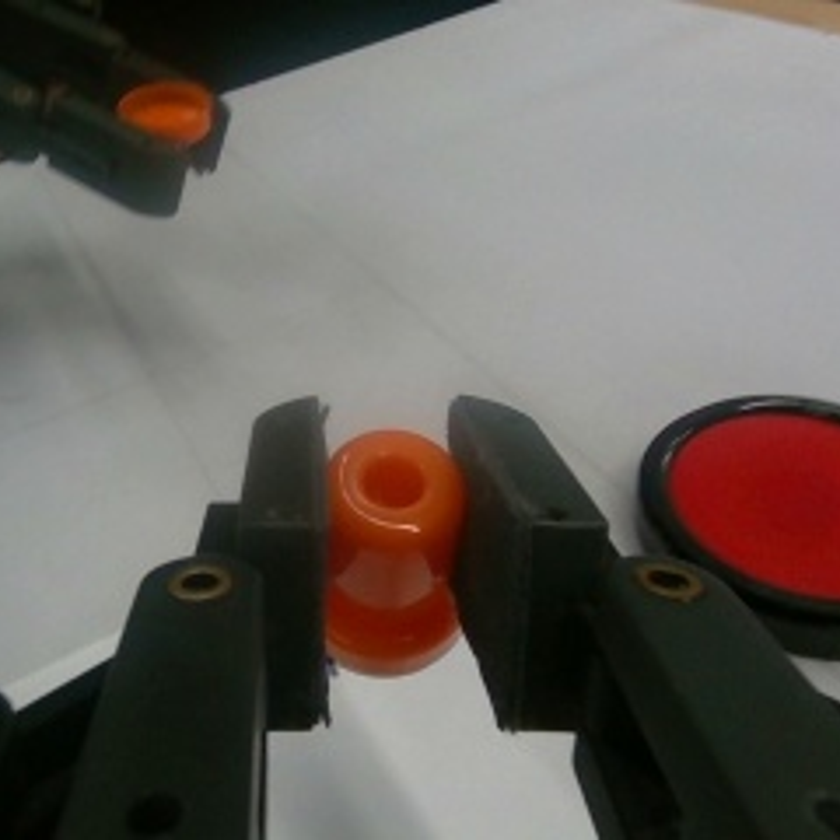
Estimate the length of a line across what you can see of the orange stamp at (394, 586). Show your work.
Real span ~ 3.0 cm
Edge pixels: (392, 674), (398, 433)
Apparent span = sqrt((398 - 392)**2 + (674 - 433)**2) = 241 px
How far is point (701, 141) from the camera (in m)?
0.327
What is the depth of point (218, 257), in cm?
32.2
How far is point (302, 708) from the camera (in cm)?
7.2
